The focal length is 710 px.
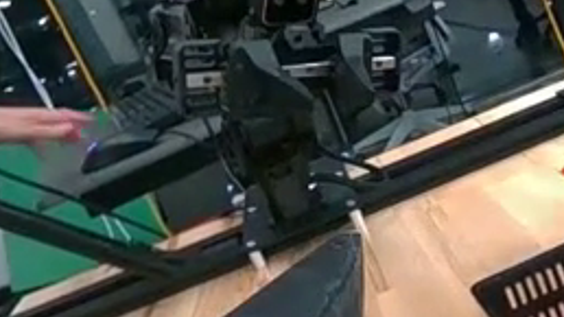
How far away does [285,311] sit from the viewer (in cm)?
8.0

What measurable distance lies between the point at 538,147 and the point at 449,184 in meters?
0.105

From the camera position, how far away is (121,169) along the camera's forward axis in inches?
46.44

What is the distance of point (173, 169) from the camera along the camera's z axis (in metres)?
1.197

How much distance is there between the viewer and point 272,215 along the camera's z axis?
2.462ft

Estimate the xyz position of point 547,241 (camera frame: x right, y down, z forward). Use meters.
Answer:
(0.208, 0.066, 0.530)

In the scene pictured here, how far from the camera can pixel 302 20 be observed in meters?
0.577

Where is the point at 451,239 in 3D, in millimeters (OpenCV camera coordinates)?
(148, 71, 604)

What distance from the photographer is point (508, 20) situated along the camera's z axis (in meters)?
3.958

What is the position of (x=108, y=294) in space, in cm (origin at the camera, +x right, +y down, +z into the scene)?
(-17.4, 14.0, 79.0)

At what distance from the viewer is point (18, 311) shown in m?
0.853

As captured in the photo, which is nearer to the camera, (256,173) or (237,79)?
(237,79)

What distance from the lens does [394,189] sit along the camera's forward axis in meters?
0.741

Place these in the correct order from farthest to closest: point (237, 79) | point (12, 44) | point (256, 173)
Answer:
point (12, 44) > point (256, 173) > point (237, 79)

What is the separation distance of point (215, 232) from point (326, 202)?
18.1cm

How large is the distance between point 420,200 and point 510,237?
164mm

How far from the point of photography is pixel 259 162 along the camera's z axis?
71.9 centimetres

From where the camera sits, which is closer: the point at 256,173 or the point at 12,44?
the point at 256,173

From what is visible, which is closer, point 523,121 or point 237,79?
point 237,79

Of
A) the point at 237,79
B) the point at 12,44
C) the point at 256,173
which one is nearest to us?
the point at 237,79

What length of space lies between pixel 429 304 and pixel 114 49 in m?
3.588

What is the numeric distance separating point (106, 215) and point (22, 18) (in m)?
3.003

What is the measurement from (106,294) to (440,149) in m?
0.387
